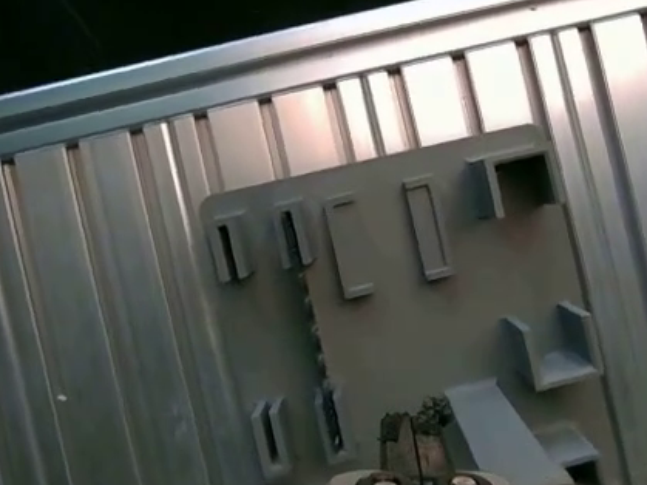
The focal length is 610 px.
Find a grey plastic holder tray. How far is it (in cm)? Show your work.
Pixel: (434, 252)
Edge pixels: (238, 384), (582, 307)
Apparent size = sqrt((582 - 238)^2 + (384 - 307)^2) = 353 px
Physical size ≈ 20.2 cm
Distance from the camera = focal length * physical size / apparent size = 610 * 20.2 / 353 = 34.9 cm
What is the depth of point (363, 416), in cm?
35.8
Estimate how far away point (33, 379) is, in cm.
36.1
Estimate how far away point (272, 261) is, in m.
0.359
